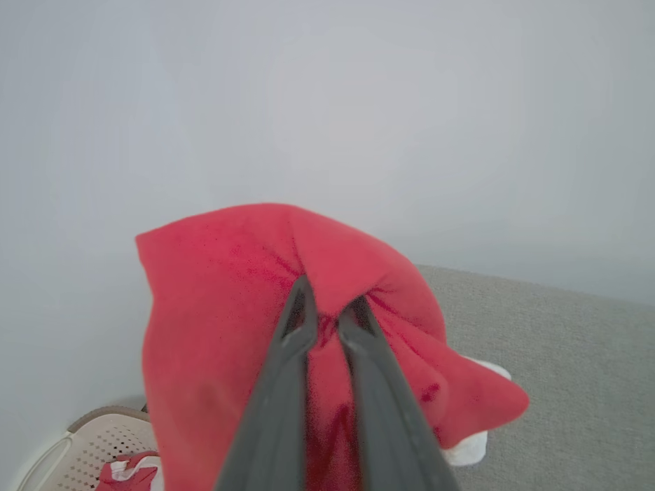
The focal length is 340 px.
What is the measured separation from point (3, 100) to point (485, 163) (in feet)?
1.793

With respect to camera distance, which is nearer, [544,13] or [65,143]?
[544,13]

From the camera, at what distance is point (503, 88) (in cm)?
36.1

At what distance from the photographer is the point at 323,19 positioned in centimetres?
40.4

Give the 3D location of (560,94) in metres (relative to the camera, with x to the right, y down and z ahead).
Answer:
(0.240, -0.156, 0.341)

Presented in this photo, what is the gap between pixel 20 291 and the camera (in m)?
0.399

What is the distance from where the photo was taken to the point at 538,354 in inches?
13.13

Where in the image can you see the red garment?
(209, 307)

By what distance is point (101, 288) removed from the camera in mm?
485

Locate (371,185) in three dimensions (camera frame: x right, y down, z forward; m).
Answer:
(0.067, -0.090, 0.521)

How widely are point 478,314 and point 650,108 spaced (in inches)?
10.42

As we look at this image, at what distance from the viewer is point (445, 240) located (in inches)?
20.41

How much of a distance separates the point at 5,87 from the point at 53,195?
4.83 inches

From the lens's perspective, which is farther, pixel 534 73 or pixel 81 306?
pixel 81 306

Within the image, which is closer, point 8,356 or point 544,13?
point 544,13

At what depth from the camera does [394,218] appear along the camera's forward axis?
0.537 meters

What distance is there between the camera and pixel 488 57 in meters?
0.350

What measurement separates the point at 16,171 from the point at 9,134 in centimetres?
4.1
